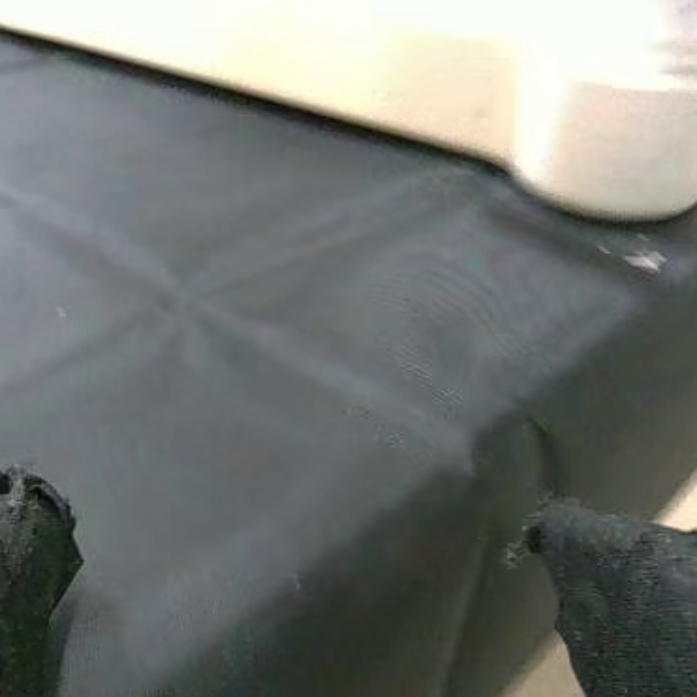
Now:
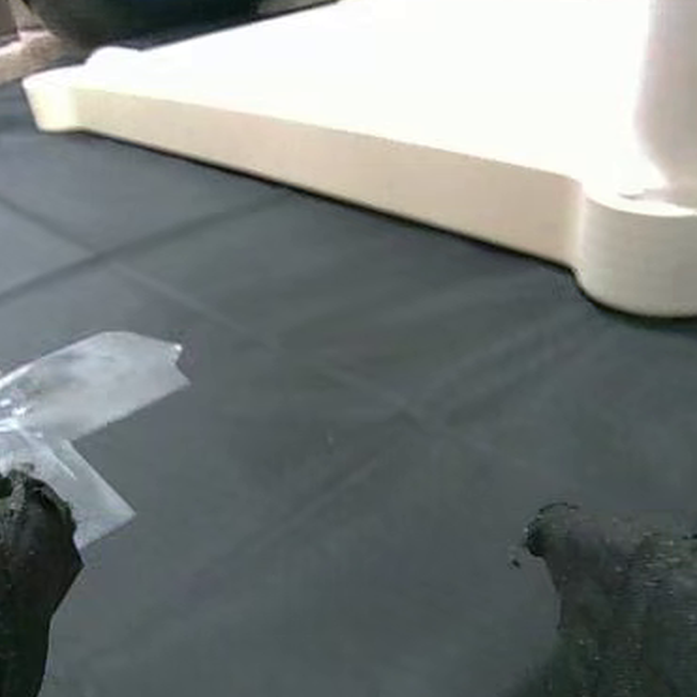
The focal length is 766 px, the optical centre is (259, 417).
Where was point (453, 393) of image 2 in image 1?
[227, 275]
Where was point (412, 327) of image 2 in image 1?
[201, 201]
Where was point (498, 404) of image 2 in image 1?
[276, 291]
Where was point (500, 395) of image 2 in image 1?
[282, 281]
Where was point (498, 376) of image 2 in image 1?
[285, 260]
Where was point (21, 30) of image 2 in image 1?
out of view
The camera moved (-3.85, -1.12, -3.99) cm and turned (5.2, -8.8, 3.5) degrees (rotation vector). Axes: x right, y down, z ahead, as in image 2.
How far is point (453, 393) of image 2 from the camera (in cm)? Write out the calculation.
Match in image 1: (227, 275)
Lens distortion: small
Without the rotation = (227, 275) rotated by (-5.2, 8.8, -3.5) degrees = (338, 344)
Shift in x = 338 − 453 = -115 px
Pixels from centre = 338 − 259 = 79 px
Depth = (focal length × move right − pixels from centre × move ahead) / shift = (766 × (-3.85) − 79 × (-3.99)) / (-115) = (-2949.1 − (-315.21)) / (-115) = -2633.89 / (-115) = 22.9 cm
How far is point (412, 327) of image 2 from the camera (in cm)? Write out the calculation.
Match in image 1: (201, 201)
Lens distortion: small
Without the rotation = (201, 201) rotated by (-5.2, 8.8, -3.5) degrees = (308, 275)
Shift in x = 308 − 412 = -104 px
Pixels from centre = 308 − 259 = 49 px
Depth = (focal length × move right − pixels from centre × move ahead) / shift = (766 × (-3.85) − 49 × (-3.99)) / (-104) = (-2949.1 − (-195.51)) / (-104) = -2753.59 / (-104) = 26.5 cm
